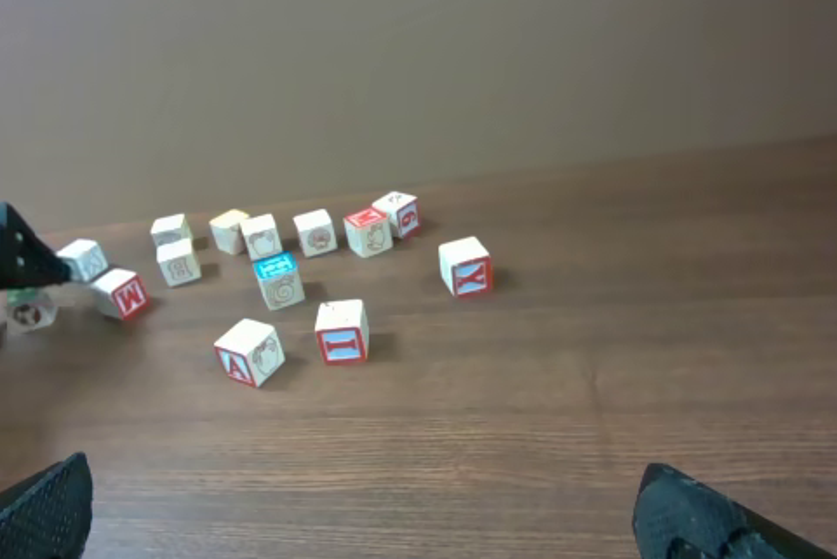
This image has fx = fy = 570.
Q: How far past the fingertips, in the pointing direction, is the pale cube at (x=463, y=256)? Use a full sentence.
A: The forward offset of the pale cube at (x=463, y=256) from the gripper's fingertips along the tool axis is 303 mm.
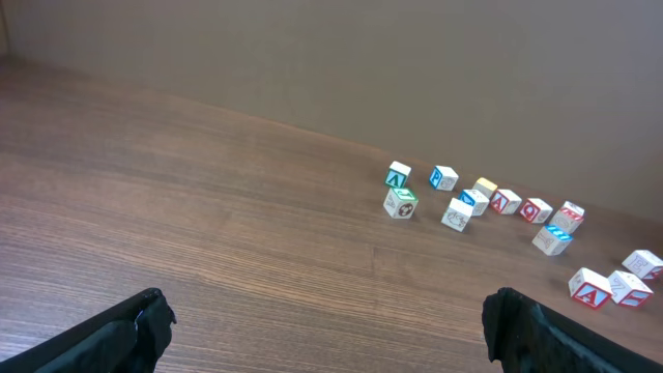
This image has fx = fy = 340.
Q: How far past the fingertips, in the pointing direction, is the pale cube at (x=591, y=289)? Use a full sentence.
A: The forward offset of the pale cube at (x=591, y=289) from the gripper's fingertips along the tool axis is 224 mm.
